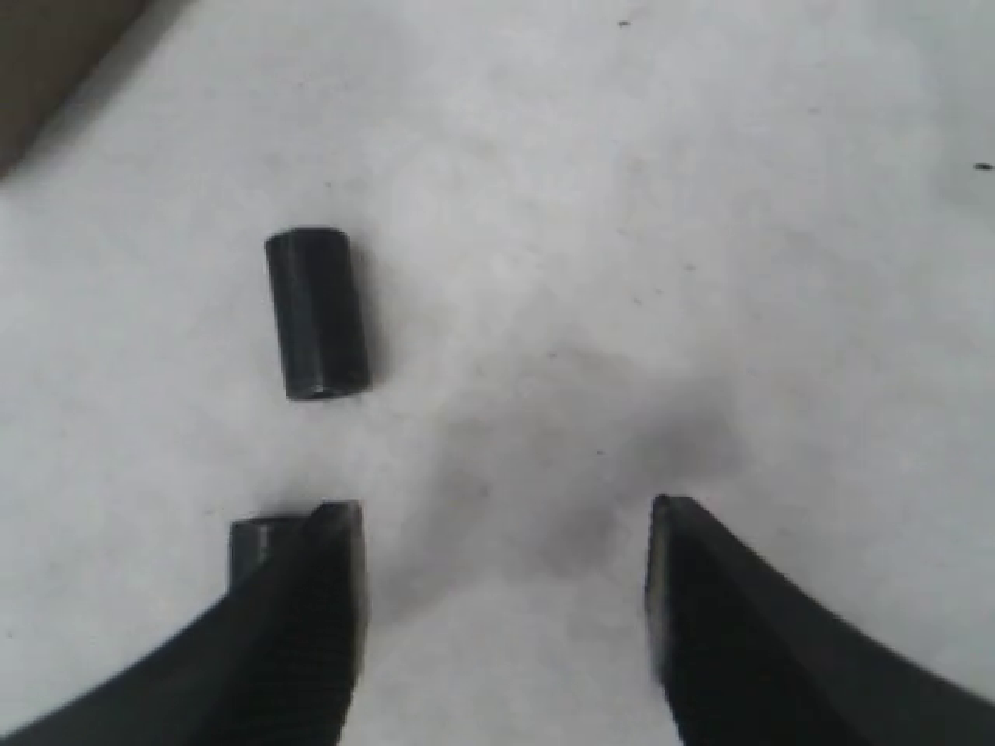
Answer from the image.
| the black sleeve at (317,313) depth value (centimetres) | 13.4 |
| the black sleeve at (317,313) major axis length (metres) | 0.030 |
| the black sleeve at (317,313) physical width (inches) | 0.6 |
